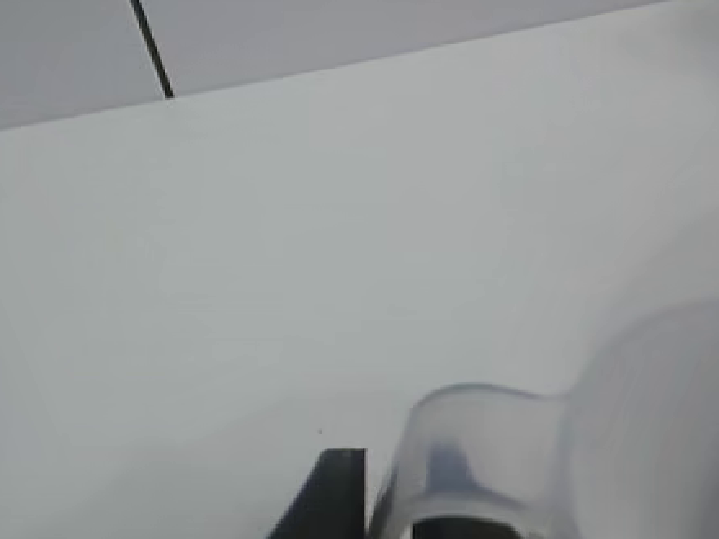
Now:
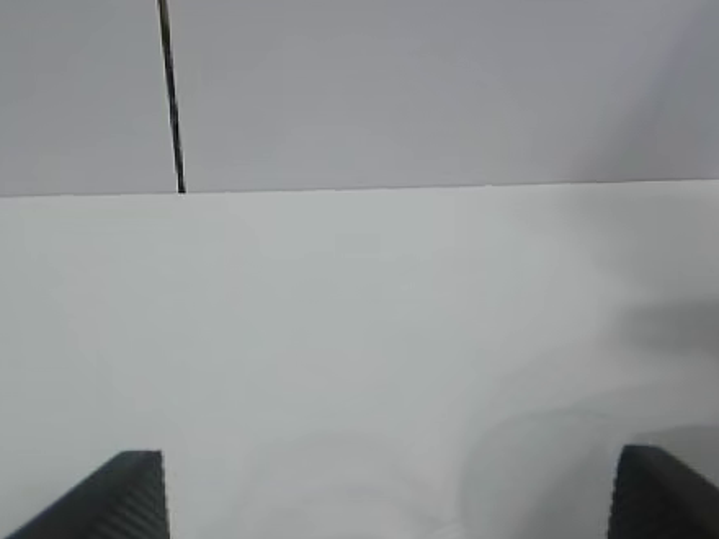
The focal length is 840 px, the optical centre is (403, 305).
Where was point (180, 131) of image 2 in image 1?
[145, 16]
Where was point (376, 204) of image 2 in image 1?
[415, 72]
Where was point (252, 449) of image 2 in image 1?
[269, 424]
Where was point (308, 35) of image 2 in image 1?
out of view
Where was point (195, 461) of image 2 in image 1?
[190, 451]
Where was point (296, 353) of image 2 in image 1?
[323, 280]
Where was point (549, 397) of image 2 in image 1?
[694, 290]
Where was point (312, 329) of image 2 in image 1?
[343, 244]
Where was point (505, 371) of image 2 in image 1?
[622, 262]
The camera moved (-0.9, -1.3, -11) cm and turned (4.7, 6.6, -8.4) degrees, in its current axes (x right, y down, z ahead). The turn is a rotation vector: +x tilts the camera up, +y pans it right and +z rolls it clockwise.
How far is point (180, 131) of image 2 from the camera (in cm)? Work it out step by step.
In image 1: (145, 16)
Lens distortion: small
Corrected for the turn = (145, 16) rotated by (-4.7, -6.6, 8.4) degrees = (85, 39)
Shift in x = 85 - 180 = -95 px
Pixels from centre = 85 - 403 = -318 px
Depth = (focal length × move right - pixels from centre × move ahead) / shift = (840 × (-0.9) - (-318) × (-11)) / (-95) = (-756 - 3498) / (-95) = -4254 / (-95) = 44.8 cm
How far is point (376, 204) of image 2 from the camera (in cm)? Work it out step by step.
In image 1: (415, 72)
Lens distortion: small
Corrected for the turn = (415, 72) rotated by (-4.7, -6.6, 8.4) degrees = (347, 141)
Shift in y = 141 - 204 = -63 px
Pixels from centre = 141 - 305 = -164 px
Depth = (focal length × move down - pixels from centre × move ahead) / shift = (840 × (-1.3) - (-164) × (-11)) / (-63) = (-1092 - 1804) / (-63) = -2896 / (-63) = 46.0 cm
